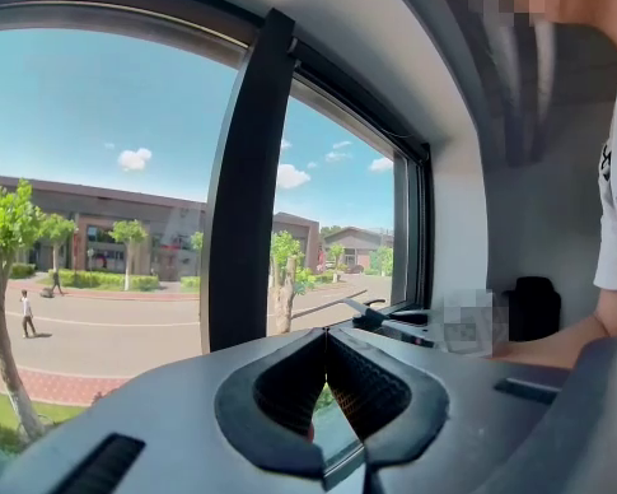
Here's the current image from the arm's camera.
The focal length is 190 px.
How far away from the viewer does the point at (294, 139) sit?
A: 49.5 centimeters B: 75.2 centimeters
A
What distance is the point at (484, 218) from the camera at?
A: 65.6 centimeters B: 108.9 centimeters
A
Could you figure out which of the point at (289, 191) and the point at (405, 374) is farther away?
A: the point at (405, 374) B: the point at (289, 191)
B
